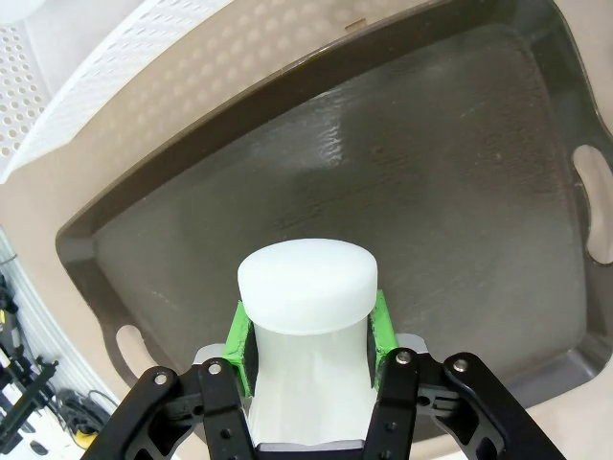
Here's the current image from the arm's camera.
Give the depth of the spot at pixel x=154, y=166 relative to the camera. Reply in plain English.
19.6 cm or so.
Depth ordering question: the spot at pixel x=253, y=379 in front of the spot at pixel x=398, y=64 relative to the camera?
yes
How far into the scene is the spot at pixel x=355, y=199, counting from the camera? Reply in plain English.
20.5 cm.
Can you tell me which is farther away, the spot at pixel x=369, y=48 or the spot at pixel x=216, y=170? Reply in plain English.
Probably the spot at pixel x=216, y=170.
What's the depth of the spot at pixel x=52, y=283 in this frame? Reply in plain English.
Depth: 29.8 cm.
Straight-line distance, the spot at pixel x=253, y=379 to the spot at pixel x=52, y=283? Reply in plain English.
Looks like 31.0 cm.
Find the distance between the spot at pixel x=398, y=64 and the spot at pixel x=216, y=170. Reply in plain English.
Straight line: 12.6 cm.
